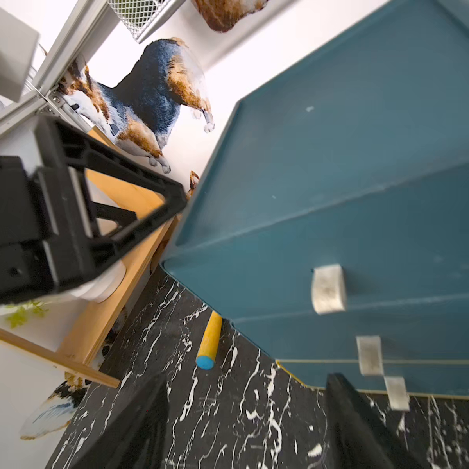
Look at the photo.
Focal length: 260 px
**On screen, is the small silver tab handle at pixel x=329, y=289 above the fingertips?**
Yes.

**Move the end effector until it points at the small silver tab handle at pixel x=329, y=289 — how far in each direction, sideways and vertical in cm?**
3.7 right, 1.3 up

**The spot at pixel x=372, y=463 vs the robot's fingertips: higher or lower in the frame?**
Lower.

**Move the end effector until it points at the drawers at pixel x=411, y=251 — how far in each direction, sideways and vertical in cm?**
7.0 right, 3.2 up

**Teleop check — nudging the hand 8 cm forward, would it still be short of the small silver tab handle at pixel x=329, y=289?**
No.

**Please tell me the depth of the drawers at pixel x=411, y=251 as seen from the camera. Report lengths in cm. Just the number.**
11.3

